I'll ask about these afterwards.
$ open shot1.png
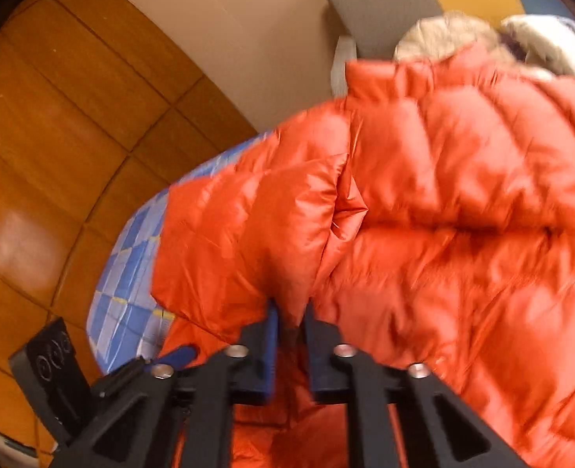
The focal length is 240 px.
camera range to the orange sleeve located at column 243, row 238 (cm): 14
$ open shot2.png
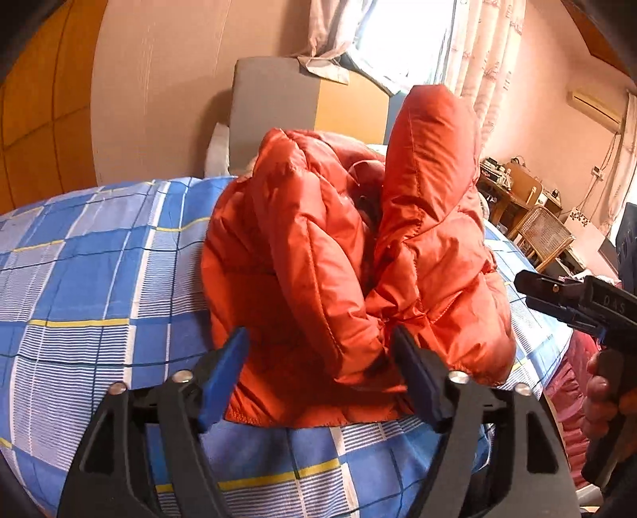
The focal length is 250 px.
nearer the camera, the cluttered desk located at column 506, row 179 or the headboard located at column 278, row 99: headboard
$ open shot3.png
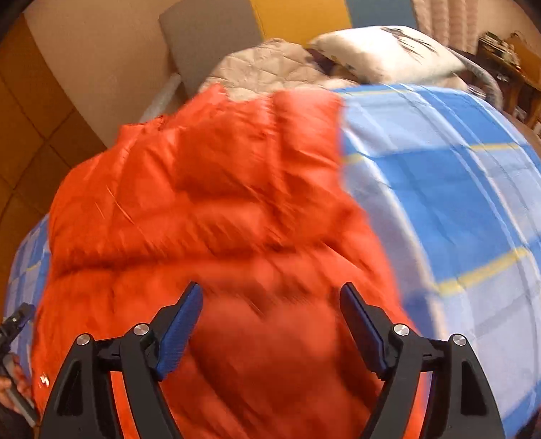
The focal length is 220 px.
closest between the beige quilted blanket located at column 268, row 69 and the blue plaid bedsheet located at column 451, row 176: blue plaid bedsheet
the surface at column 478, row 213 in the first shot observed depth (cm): 11
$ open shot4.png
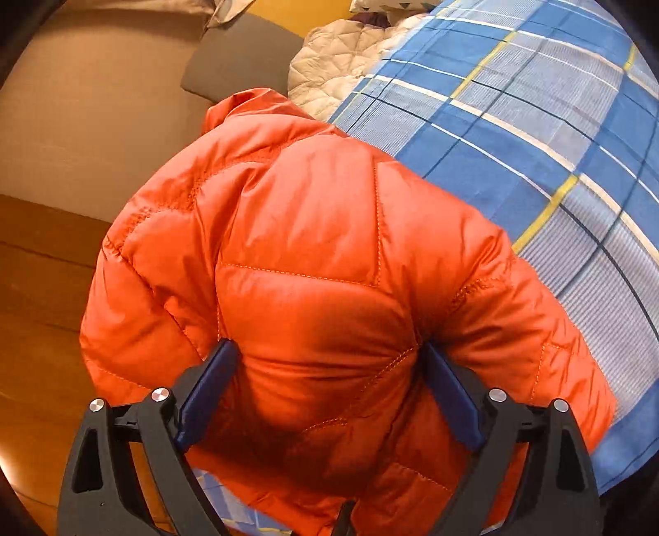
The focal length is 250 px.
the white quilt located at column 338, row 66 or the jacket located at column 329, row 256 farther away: white quilt
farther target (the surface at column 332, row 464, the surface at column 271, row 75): surface at column 271, row 75
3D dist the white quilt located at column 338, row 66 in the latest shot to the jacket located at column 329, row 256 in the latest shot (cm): 76
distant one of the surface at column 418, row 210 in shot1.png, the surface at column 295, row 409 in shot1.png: surface at column 418, row 210 in shot1.png
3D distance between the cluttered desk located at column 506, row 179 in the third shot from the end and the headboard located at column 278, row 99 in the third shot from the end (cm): 188
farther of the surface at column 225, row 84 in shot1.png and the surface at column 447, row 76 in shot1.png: surface at column 225, row 84 in shot1.png
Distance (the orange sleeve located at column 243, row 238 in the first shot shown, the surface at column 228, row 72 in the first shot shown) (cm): 151
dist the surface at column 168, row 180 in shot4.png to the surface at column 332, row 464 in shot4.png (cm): 16
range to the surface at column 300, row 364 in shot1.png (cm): 12
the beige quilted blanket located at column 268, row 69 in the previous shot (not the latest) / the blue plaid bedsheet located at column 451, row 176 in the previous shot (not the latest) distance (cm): 66
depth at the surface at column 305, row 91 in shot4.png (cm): 59
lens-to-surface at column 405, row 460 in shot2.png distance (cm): 14
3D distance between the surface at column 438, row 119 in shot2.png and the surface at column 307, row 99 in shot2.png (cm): 95
